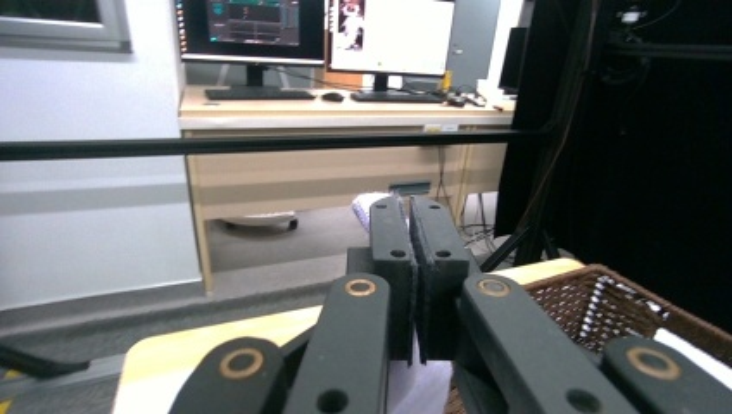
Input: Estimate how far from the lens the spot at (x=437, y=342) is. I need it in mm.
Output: 83 millimeters
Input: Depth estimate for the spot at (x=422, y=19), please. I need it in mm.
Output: 1759 millimeters
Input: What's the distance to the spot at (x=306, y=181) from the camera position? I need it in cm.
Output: 149.8 centimeters
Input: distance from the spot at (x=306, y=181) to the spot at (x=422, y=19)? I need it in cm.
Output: 96.9 centimeters
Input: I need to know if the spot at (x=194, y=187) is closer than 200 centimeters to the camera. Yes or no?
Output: yes
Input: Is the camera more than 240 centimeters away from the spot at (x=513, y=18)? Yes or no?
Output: yes
